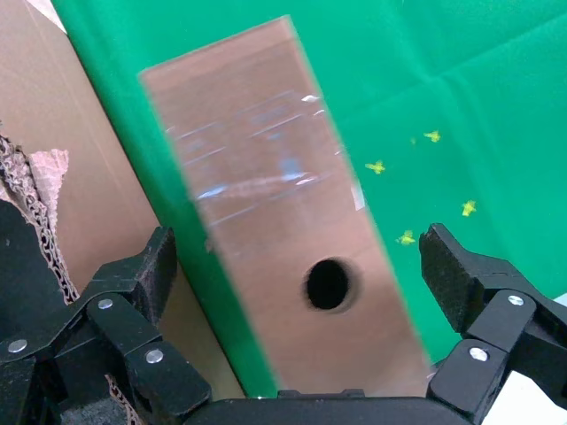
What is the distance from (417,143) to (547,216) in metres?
0.165

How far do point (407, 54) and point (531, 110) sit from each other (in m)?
0.142

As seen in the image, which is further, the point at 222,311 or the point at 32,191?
the point at 222,311

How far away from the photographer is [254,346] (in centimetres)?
38.8

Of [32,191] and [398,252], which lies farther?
[398,252]

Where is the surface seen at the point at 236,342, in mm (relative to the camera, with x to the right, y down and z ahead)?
(-48, 131, 384)

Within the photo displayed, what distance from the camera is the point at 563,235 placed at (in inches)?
16.41

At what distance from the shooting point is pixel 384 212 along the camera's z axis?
0.388 m

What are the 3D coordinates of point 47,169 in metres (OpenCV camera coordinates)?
(-0.113, -0.020, 0.180)

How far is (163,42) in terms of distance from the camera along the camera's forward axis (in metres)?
0.346

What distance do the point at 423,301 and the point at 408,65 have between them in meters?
0.238

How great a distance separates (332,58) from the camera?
0.367 m

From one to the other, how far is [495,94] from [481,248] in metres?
0.157

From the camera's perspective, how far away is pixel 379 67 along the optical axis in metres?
0.373

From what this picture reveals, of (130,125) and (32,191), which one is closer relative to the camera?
(32,191)

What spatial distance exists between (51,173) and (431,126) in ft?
1.100

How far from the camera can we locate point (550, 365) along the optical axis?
10.0 centimetres

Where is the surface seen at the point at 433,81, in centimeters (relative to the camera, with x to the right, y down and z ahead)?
(14.7, -12.9, 38.1)

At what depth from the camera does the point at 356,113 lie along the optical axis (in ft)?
1.229

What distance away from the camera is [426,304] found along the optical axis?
404 mm

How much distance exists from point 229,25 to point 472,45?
238 millimetres
